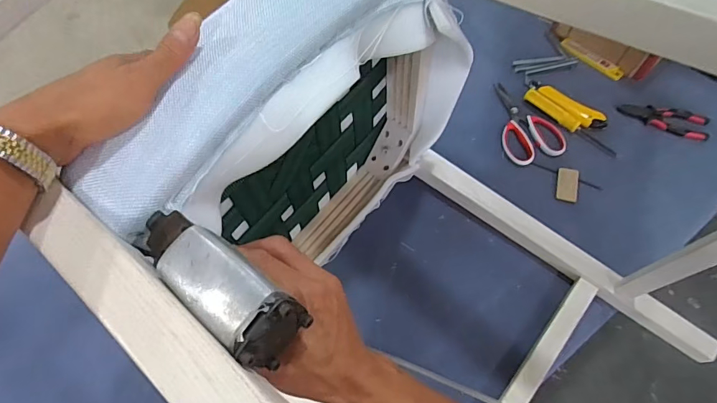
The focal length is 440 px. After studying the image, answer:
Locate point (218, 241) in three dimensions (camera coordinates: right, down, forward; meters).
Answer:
(-0.088, 0.025, 0.276)

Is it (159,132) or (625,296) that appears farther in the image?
(625,296)

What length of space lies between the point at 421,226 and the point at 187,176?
509 mm

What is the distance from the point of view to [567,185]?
0.766 metres

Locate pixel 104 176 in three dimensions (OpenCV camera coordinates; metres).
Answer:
(-0.176, -0.017, 0.304)

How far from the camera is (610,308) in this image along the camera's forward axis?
0.689m

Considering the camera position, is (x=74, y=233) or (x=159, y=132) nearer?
(x=74, y=233)

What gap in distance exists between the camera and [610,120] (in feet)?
2.705

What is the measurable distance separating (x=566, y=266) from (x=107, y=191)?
64.9 cm

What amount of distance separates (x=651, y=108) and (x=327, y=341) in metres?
0.855

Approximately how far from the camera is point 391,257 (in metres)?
0.735

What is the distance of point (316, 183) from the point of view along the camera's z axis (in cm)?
65.7

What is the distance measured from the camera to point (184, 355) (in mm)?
231

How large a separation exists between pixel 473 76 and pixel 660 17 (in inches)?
23.27

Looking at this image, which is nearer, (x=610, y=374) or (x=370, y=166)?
(x=370, y=166)

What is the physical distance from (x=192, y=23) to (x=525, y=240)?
59.4 centimetres

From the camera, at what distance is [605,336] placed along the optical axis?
1.350m

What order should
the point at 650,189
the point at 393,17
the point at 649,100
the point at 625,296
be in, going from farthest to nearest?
the point at 649,100
the point at 650,189
the point at 625,296
the point at 393,17

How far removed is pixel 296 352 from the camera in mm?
288

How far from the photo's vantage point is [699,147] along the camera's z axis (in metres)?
0.759

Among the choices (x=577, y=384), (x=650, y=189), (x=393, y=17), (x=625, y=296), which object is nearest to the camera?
(x=393, y=17)

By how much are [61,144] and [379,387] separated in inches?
10.39

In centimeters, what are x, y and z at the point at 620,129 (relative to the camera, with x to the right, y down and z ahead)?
(48.2, -13.2, 80.7)
